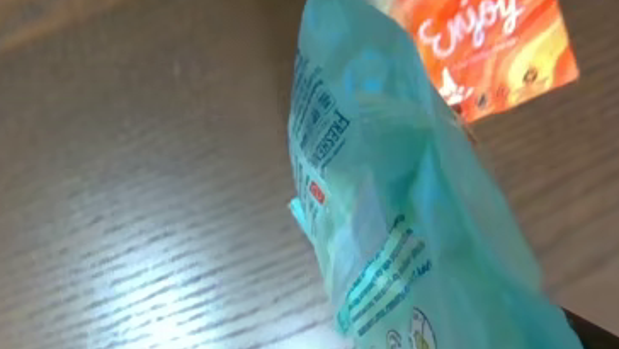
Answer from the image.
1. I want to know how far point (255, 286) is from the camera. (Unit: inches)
The distance from the camera to point (255, 286) is 8.8 inches.
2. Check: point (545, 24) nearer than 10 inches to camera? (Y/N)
Y
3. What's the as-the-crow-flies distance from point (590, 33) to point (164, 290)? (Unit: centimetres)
The vector from point (590, 33) to point (164, 290) has a length of 18.5 centimetres.
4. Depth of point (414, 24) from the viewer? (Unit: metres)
The estimated depth of point (414, 24) from the camera is 0.168 metres.
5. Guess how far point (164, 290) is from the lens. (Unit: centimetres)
Point (164, 290) sits 22.0 centimetres from the camera.
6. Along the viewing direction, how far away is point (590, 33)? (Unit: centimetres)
Seen from the camera, point (590, 33) lies at a depth of 21.1 centimetres.
